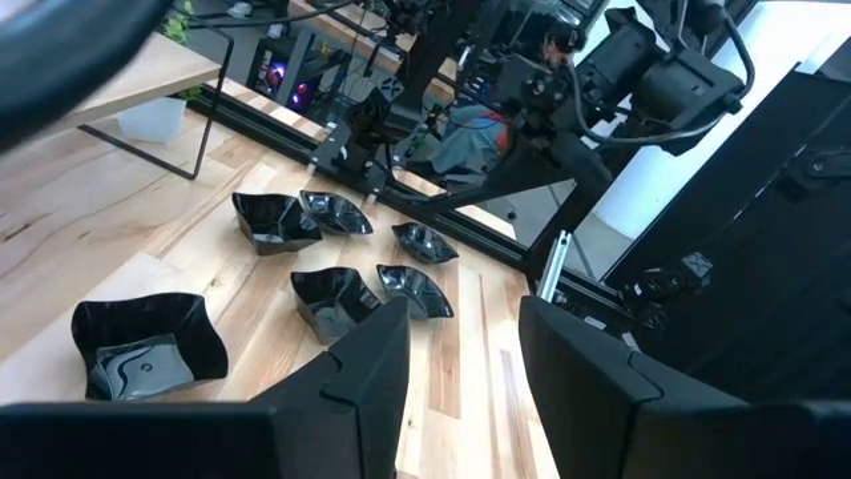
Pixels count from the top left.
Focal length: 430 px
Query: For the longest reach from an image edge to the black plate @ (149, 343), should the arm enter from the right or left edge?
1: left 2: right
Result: 2
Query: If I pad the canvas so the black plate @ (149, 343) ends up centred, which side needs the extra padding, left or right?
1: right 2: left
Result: 2
